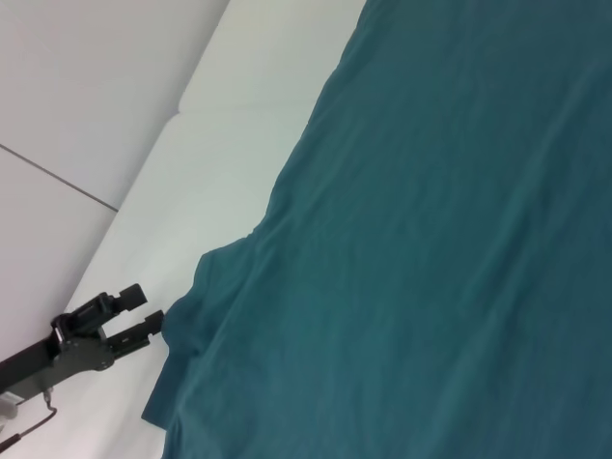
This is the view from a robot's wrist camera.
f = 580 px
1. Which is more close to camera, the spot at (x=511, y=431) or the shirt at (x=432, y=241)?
the spot at (x=511, y=431)
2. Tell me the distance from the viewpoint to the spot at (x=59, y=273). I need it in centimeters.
78.6 cm
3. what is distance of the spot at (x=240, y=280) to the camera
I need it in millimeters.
537 mm
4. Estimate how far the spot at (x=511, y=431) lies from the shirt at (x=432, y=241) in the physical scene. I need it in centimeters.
14.0 cm
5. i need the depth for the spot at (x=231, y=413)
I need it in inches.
18.5 in
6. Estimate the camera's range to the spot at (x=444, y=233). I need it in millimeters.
407 mm
